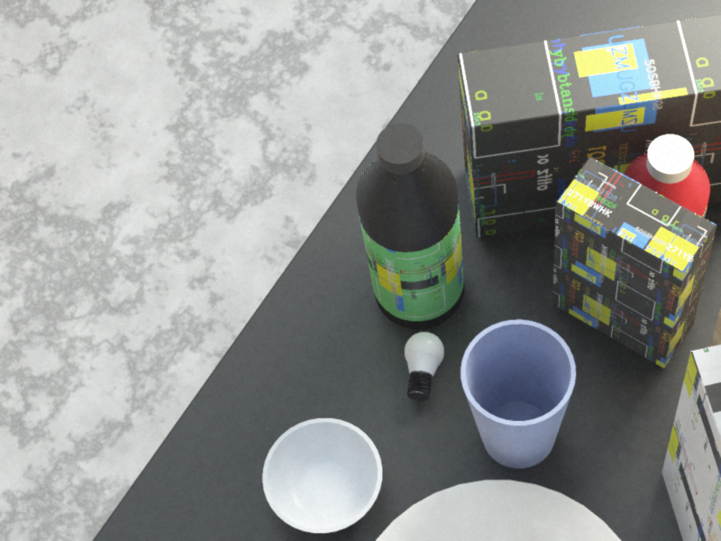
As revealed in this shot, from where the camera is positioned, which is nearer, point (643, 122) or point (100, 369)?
point (643, 122)

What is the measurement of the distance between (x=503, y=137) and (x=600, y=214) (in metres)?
0.09

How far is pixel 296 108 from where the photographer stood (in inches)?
89.02

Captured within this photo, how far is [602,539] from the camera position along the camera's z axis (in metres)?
1.06

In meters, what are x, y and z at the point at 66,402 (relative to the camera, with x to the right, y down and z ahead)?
(-0.392, 0.176, 2.089)

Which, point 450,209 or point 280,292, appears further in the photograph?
point 280,292

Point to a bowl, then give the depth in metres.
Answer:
(322,475), 1.115 metres

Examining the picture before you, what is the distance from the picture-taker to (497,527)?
3.545 ft

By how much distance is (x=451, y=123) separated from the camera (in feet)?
4.07

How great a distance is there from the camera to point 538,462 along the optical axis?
1.10 metres

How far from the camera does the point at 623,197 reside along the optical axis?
1.02 metres

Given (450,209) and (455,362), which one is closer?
(450,209)

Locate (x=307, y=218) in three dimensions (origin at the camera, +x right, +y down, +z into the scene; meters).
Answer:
(-0.073, -0.072, 2.179)

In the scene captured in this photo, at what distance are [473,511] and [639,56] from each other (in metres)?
0.33

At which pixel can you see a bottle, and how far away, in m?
(411, 231), 1.029 m

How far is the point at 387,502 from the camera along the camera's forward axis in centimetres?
110.6

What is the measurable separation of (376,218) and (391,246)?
0.03 m

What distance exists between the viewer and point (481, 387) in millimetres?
1078

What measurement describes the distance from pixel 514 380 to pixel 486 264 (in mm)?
117
